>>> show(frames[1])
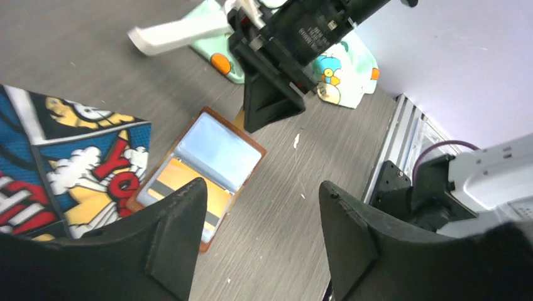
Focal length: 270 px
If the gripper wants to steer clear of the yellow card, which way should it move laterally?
Right.
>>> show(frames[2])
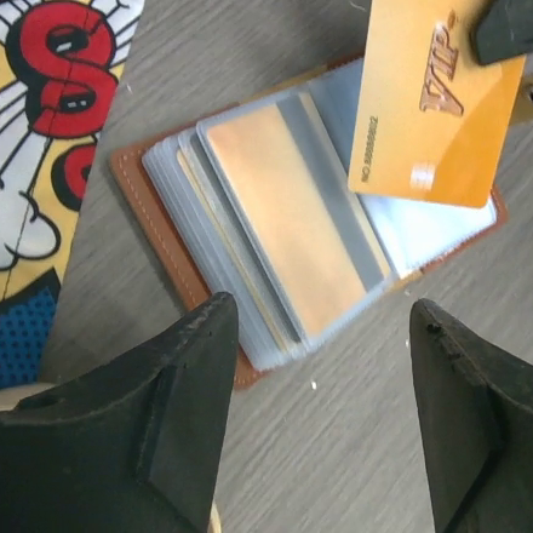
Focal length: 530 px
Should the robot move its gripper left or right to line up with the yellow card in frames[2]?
Right.
